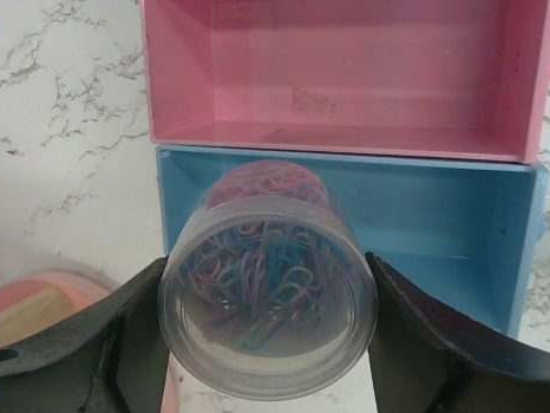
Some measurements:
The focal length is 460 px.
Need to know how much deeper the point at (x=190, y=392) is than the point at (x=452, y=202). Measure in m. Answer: 0.096 m
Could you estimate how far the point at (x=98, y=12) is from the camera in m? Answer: 0.294 m
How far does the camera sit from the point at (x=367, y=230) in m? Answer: 0.274 m
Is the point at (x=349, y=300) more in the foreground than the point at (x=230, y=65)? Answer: Yes
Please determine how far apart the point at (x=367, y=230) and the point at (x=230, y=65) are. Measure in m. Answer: 0.127 m
